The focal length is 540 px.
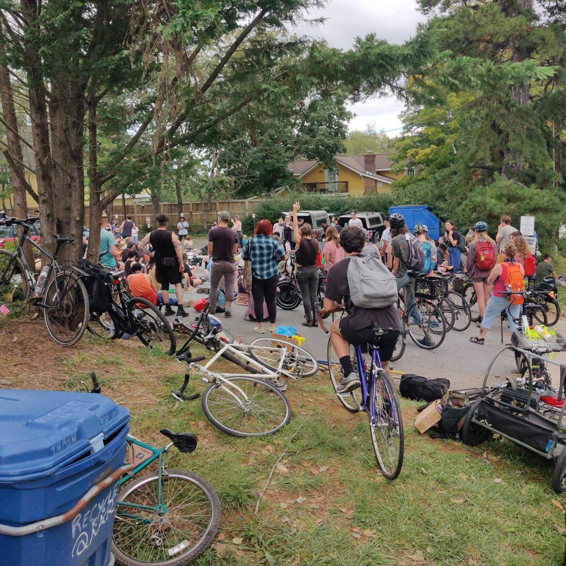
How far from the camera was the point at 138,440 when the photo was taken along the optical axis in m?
4.20

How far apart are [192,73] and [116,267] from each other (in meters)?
6.02

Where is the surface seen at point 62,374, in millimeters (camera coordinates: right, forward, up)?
(-2156, 5270, -900)

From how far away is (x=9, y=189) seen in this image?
2992cm

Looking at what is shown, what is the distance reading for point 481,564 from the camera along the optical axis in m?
3.34

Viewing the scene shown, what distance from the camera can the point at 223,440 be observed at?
4.59 meters

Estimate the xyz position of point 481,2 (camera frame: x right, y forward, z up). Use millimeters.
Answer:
(6741, 18501, 9512)

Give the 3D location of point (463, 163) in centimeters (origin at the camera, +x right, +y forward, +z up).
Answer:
(647, 1956, 430)

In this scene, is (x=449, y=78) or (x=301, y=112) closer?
(x=449, y=78)

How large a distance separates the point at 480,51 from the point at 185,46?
1435 cm

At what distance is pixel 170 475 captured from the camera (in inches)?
132

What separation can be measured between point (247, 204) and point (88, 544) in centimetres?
3512

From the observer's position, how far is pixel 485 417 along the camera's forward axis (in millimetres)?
4709

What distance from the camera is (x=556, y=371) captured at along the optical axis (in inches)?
309

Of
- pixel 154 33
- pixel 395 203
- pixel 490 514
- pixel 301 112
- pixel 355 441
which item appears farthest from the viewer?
pixel 395 203

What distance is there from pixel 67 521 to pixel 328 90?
571 centimetres

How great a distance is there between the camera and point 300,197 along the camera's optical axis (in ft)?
111

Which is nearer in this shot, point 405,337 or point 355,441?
point 355,441

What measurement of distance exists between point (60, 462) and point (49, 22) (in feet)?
17.2

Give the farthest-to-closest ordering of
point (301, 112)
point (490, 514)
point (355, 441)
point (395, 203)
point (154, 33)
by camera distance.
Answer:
point (395, 203) > point (301, 112) > point (154, 33) > point (355, 441) > point (490, 514)

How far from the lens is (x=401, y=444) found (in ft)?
12.8

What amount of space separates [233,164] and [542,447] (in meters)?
36.4
